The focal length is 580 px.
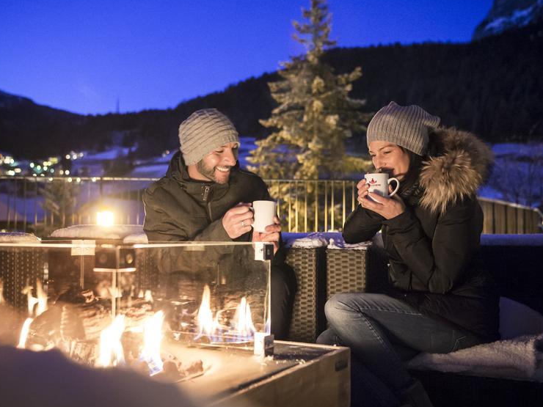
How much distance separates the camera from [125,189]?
36.4 feet

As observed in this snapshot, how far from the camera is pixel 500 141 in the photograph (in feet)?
134

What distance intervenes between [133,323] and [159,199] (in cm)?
144

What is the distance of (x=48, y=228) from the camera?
30.6ft

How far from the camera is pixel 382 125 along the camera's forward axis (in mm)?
2516

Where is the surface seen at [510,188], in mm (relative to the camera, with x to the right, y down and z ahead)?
(10148, -635, 25379)

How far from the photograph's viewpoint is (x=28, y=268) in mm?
1546

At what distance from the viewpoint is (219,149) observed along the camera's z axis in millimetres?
2868

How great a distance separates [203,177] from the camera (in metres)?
2.97

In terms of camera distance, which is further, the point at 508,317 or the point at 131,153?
the point at 131,153

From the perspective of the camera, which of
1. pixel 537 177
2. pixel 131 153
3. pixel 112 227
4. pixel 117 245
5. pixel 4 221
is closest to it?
pixel 117 245

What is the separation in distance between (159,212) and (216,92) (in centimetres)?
6017

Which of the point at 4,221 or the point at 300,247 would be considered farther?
the point at 4,221

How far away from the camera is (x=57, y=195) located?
2006 centimetres

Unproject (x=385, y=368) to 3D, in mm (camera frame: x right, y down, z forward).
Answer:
(402, 584, 2092)

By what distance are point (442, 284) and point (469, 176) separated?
1.40 feet

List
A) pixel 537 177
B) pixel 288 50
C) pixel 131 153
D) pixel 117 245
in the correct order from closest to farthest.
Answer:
pixel 117 245 < pixel 288 50 < pixel 537 177 < pixel 131 153

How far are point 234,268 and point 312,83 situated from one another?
14629 mm

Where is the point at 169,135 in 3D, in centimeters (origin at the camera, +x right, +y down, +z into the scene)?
(-1030, -687, 5771)

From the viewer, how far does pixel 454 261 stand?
2182 mm

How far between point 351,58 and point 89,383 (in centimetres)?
6497

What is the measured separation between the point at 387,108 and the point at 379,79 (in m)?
57.9

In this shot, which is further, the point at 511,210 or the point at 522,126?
the point at 522,126
